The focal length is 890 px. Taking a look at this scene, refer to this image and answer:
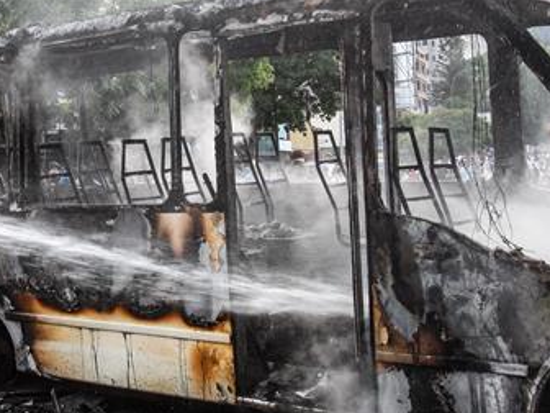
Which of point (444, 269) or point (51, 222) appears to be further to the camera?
point (51, 222)

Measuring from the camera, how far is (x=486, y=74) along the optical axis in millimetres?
5627

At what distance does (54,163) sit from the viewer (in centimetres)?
627

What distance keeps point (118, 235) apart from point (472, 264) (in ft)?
7.26

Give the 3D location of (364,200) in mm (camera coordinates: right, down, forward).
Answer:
(462, -36, 5041)

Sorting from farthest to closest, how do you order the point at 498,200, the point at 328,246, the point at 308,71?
1. the point at 308,71
2. the point at 328,246
3. the point at 498,200

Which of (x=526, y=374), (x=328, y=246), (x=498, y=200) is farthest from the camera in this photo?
(x=328, y=246)

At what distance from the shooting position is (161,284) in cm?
567

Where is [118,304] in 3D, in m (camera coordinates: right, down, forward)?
(-1.03, 0.64, 5.82)

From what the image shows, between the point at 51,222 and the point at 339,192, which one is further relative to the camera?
the point at 339,192

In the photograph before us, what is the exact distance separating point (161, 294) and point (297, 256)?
4.39 feet

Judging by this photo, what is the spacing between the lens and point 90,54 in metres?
6.20

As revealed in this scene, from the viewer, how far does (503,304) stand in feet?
15.5

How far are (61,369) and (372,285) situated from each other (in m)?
2.38

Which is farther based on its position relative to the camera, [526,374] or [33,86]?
[33,86]

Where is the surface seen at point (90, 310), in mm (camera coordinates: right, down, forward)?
(-1235, 702, 5934)

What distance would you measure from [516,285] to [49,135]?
3.32 m

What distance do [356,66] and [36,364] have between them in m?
3.04

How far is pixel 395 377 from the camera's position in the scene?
197 inches

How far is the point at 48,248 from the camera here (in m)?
6.04

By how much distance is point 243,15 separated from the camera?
534 cm

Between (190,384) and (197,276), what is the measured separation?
69 cm

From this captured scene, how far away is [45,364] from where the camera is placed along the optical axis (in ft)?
20.2
